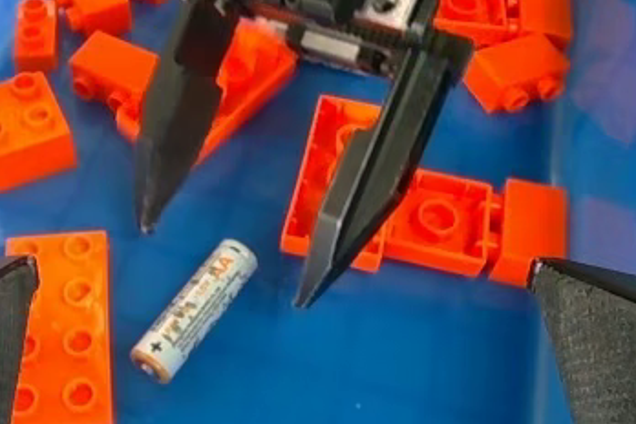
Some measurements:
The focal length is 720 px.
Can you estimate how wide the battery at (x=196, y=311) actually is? Approx. 13 mm
